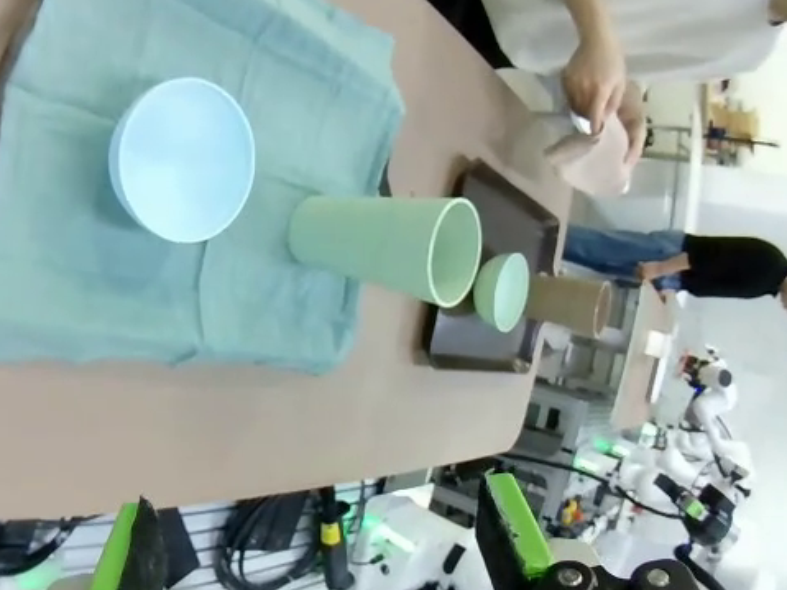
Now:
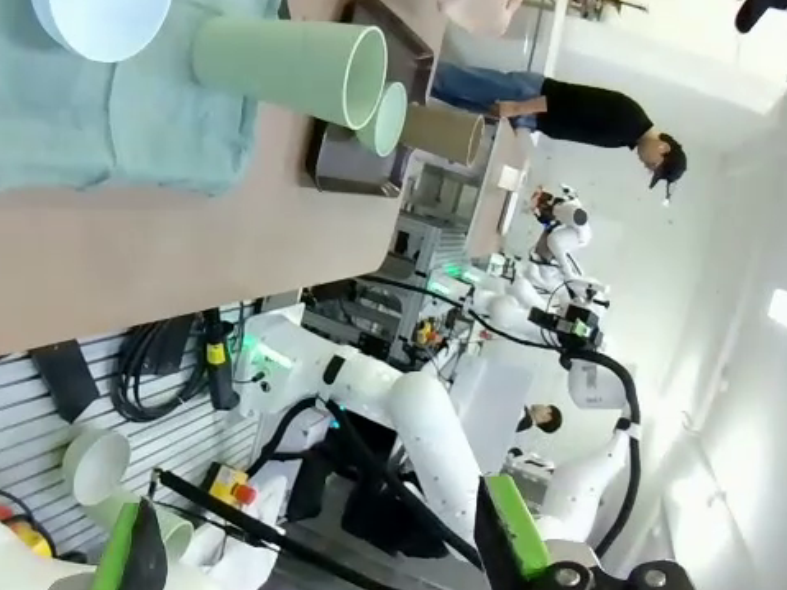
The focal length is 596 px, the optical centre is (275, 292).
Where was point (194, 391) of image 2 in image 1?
[306, 570]
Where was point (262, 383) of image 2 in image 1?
[381, 566]
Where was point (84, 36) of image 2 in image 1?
[159, 216]
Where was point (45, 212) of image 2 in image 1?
[135, 384]
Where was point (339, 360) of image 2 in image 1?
[459, 550]
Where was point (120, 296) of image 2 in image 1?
[218, 471]
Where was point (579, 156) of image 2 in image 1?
[728, 313]
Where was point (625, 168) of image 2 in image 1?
[771, 318]
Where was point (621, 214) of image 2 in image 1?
[771, 369]
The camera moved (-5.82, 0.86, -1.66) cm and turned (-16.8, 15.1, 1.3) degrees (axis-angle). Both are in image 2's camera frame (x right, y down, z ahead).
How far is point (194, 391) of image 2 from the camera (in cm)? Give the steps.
In image 1: (306, 570)
Lens distortion: too large to triangulate
Estimated depth ≈ 102.5 cm
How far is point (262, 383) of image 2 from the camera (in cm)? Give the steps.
In image 1: (381, 566)
Lens distortion: too large to triangulate
Estimated depth ≈ 113.2 cm
